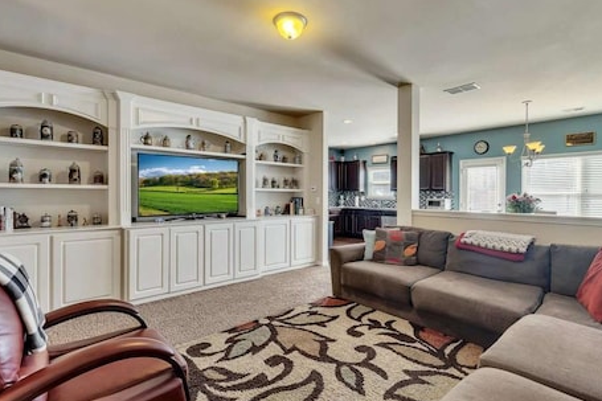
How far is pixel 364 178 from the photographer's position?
948cm

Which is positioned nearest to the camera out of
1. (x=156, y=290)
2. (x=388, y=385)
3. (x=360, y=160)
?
(x=388, y=385)

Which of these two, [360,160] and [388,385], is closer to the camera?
[388,385]

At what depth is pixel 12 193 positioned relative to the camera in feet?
11.1

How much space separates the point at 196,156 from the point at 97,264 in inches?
65.6

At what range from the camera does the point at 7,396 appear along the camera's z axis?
111 cm

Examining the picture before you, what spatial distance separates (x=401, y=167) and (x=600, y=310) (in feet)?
8.09

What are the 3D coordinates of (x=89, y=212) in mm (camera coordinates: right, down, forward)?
(-2345, 121, 3802)

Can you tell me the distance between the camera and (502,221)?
3.30 meters

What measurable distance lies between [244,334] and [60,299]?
6.19 feet

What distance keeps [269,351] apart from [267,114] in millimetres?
3831

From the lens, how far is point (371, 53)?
3.13 meters

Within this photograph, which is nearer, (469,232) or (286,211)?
(469,232)

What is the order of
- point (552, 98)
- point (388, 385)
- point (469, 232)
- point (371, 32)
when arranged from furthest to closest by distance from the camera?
point (552, 98)
point (469, 232)
point (371, 32)
point (388, 385)

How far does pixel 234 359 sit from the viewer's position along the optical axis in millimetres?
2473

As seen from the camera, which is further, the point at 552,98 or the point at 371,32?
the point at 552,98

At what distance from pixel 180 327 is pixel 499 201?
6622 millimetres

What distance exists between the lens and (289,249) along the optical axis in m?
5.22

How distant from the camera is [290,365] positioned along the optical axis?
236 cm

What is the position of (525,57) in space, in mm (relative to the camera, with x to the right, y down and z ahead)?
(2271, -1445, 3210)

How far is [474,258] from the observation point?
10.1 feet

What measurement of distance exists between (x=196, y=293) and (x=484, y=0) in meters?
4.01

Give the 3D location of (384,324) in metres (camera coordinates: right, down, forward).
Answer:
(0.75, 1.10, 3.01)
